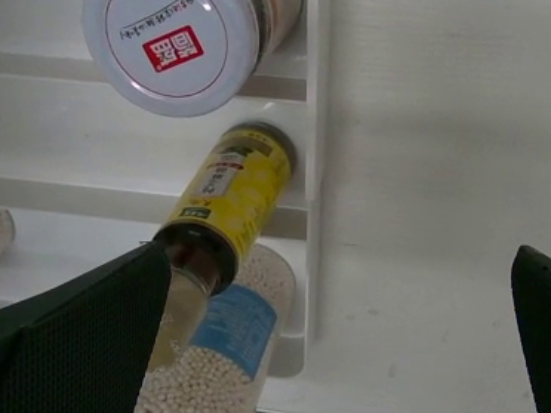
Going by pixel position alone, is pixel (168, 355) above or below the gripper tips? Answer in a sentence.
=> In the picture, pixel (168, 355) is below the gripper tips.
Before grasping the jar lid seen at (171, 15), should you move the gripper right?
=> no
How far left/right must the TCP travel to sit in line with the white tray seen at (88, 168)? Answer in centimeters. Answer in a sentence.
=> Seen from the wrist camera, the white tray seen at (88, 168) is offset from the fingertips by 15.8cm to the left.
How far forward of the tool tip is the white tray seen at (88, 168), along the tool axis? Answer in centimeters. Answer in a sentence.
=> The forward offset of the white tray seen at (88, 168) from the gripper's fingertips along the gripper's pointing direction is 14.5cm.
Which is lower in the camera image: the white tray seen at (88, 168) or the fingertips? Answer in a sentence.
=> The fingertips are lower in the camera image.
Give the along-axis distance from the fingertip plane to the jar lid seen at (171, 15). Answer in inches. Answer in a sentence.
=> Along the tool axis, the jar lid seen at (171, 15) sits beyond the tool tip by 3.5in.
